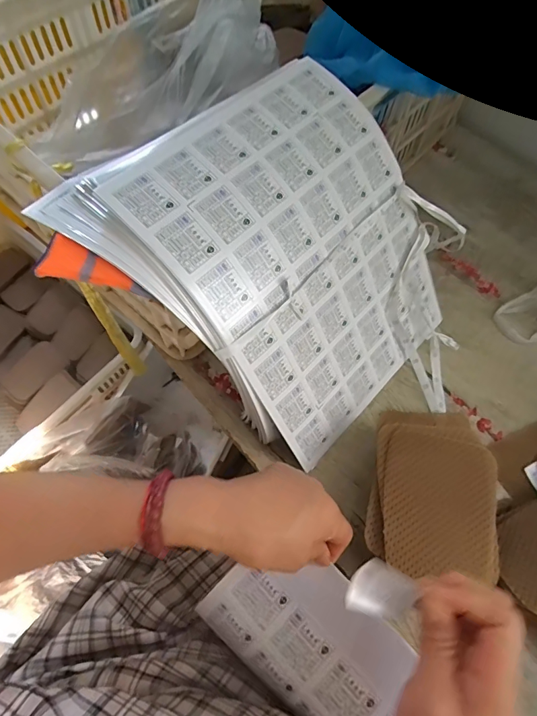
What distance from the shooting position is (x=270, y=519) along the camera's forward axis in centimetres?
29.0

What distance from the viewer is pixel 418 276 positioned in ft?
1.593

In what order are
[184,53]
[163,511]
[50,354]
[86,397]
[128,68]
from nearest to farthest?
[163,511], [184,53], [128,68], [86,397], [50,354]

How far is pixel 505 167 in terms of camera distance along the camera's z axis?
670 mm

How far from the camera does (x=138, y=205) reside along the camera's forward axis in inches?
12.76

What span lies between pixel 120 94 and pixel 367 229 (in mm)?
450

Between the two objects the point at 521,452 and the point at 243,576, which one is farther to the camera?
the point at 521,452

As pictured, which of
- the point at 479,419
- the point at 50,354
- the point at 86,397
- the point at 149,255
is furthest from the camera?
the point at 50,354

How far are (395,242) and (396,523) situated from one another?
272 millimetres

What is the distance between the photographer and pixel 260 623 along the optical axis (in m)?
0.340

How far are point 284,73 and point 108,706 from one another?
499 millimetres

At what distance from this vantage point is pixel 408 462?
391mm

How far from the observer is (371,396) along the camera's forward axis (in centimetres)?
48.0

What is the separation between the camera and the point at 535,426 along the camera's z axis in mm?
466

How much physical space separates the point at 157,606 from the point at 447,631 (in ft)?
0.838

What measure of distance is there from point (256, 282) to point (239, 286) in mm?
15

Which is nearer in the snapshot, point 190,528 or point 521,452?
point 190,528

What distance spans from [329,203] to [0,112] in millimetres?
491

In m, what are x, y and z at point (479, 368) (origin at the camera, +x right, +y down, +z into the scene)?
(0.248, 0.012, 0.510)

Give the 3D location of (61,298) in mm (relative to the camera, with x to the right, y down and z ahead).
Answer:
(-492, -142, 1031)

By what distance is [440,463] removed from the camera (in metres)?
0.389

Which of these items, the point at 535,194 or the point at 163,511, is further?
the point at 535,194

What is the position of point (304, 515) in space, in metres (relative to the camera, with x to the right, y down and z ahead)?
(0.025, 0.108, 0.296)
